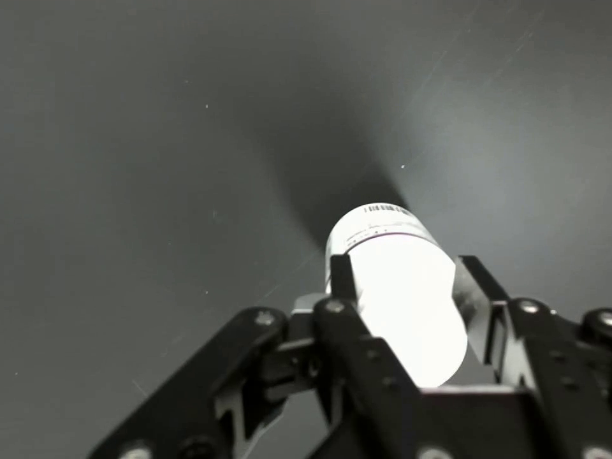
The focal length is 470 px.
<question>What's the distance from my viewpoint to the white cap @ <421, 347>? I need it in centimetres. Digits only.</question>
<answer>17.0</answer>
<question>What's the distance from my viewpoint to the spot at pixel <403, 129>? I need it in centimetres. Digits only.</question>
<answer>25.6</answer>
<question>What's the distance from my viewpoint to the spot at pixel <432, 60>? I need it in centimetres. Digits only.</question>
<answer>24.4</answer>
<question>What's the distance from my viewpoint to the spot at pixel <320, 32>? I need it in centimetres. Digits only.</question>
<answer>24.3</answer>
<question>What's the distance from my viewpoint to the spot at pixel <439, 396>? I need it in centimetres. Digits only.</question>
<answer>9.4</answer>
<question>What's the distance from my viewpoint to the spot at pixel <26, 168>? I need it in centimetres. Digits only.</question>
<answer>27.8</answer>
